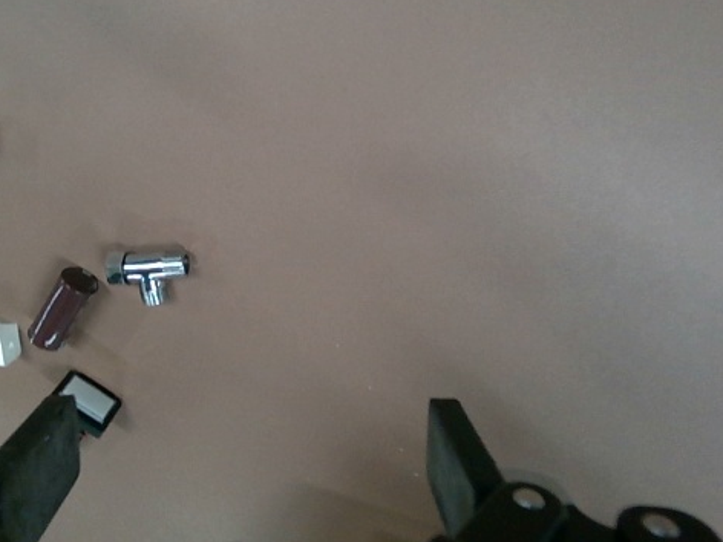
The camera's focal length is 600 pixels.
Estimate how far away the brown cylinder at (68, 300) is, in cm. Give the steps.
True span ≈ 6.7 cm
Opposite edges: (41, 347), (85, 271)
Apparent span = √((85 − 41)² + (347 − 271)²) = 88 px
Depth = focal length × true span / apparent span = 600 × 6.7 / 88 = 45.7 cm
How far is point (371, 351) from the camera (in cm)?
44.2
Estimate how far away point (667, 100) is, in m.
0.369
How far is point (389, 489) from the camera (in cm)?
47.3
